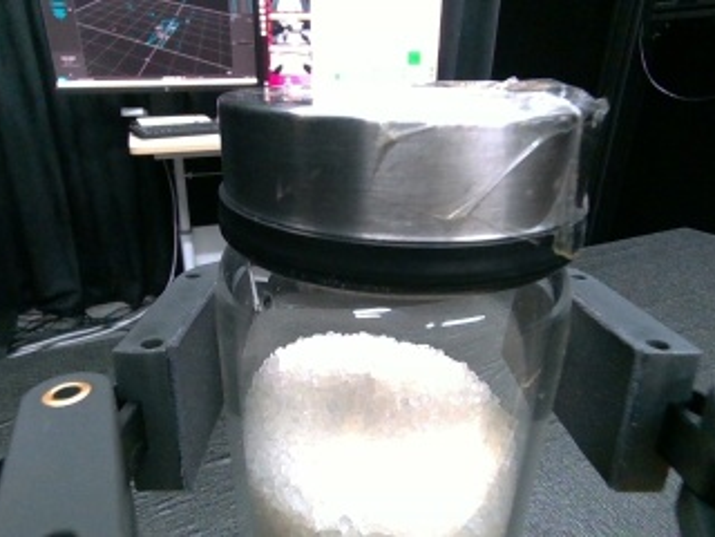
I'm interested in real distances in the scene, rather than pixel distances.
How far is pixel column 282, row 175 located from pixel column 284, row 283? Somewhere around 1.6 cm.
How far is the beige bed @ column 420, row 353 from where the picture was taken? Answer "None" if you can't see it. None
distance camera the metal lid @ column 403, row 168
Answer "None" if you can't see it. Its depth is about 6.2 cm.
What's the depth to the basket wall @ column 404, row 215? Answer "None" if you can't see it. None
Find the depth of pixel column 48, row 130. 150.7 cm or so.
